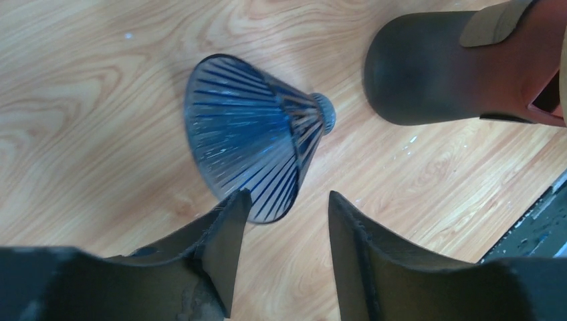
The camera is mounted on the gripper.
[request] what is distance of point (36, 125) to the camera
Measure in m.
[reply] 0.157 m
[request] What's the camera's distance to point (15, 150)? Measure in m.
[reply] 0.155 m
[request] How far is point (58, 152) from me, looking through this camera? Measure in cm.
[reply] 16.3 cm
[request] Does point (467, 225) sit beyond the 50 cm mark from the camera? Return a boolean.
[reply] false
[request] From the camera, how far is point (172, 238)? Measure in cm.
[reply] 8.6 cm
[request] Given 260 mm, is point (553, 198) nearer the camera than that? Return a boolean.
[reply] false
